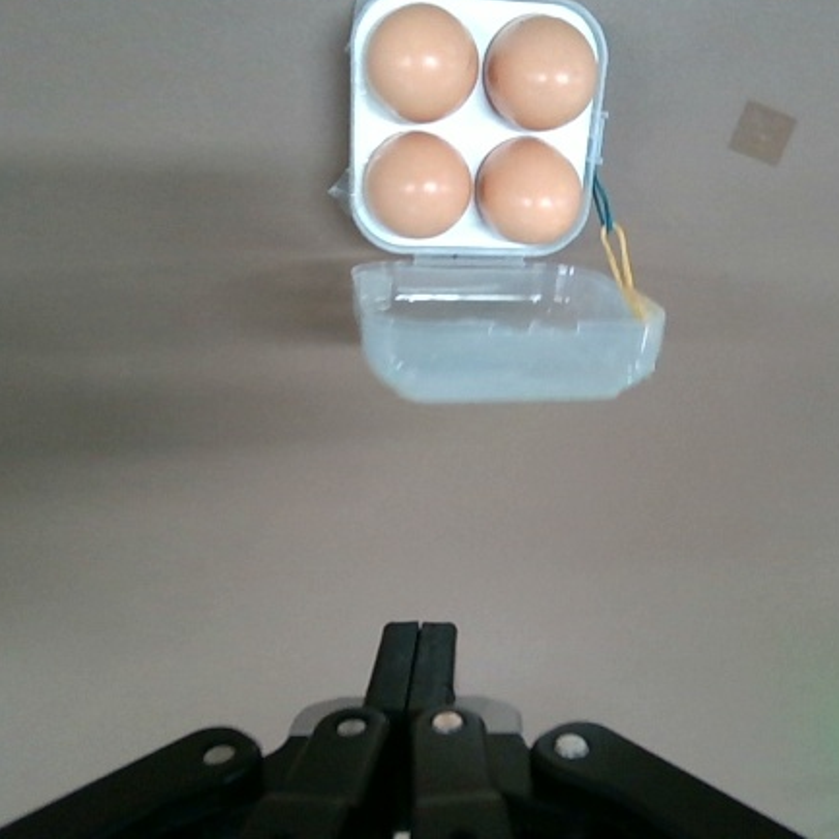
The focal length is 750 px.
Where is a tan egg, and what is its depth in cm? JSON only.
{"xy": [421, 61], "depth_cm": 26.6}
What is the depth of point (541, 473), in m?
0.411
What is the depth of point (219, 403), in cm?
35.9
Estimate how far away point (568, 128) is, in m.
0.296
